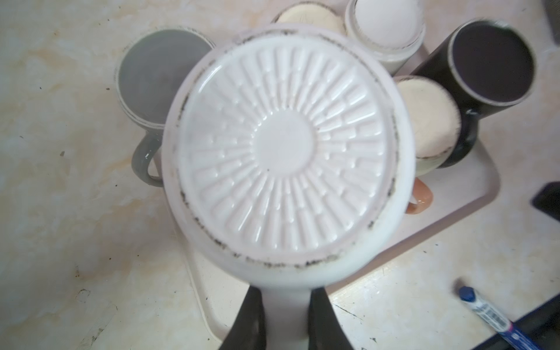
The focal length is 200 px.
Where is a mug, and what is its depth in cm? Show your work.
Pixel: (483, 61)
Opposite edges: (433, 52), (492, 113)
Apparent size = sqrt((492 - 433)^2 + (113 - 52)^2) = 85 px
True size ≈ 7.2 cm
Depth = focal length * true size / apparent size = 200 * 7.2 / 85 = 16.9 cm
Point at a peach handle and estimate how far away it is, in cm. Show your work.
Pixel: (423, 194)
Opposite edges: (417, 213), (425, 184)
Apparent size = sqrt((425 - 417)^2 + (213 - 184)^2) = 30 px
True size ≈ 2.8 cm
Depth = focal length * true size / apparent size = 200 * 2.8 / 30 = 18.7 cm
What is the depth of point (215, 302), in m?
0.22
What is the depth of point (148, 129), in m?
0.14
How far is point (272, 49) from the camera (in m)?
0.07
